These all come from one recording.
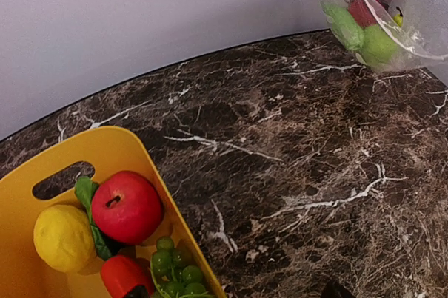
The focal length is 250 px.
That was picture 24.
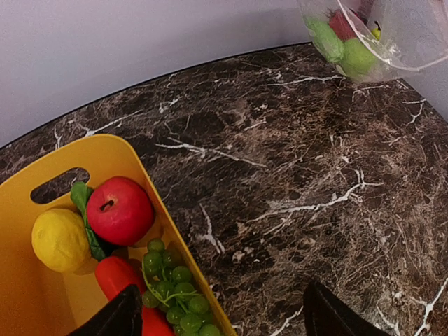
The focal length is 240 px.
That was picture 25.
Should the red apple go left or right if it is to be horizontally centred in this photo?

Right.

